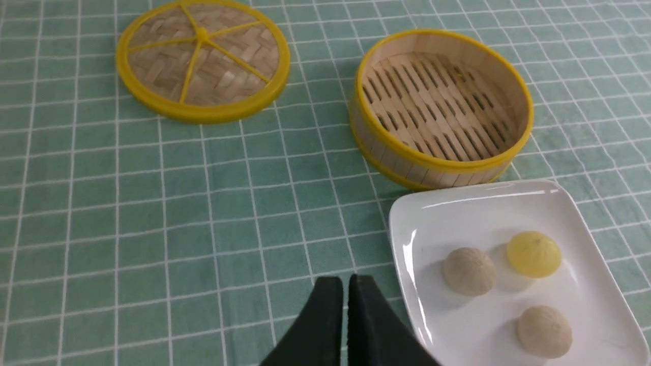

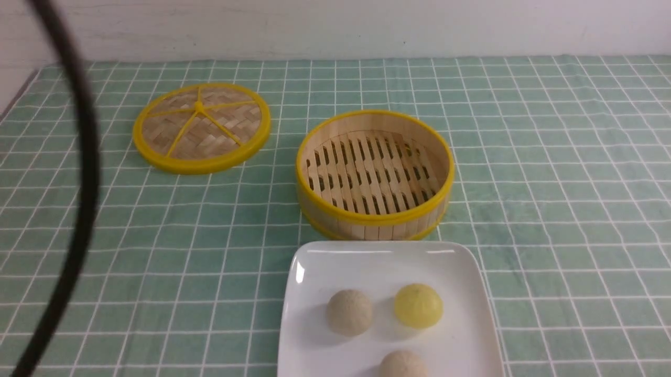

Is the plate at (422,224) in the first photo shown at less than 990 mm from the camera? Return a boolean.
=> True
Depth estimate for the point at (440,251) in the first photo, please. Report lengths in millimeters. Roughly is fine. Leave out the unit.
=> 503
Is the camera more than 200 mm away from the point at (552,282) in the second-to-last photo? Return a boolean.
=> True
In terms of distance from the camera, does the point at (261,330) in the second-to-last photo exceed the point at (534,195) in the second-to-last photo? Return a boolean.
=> False
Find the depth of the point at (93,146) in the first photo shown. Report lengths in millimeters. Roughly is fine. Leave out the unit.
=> 529
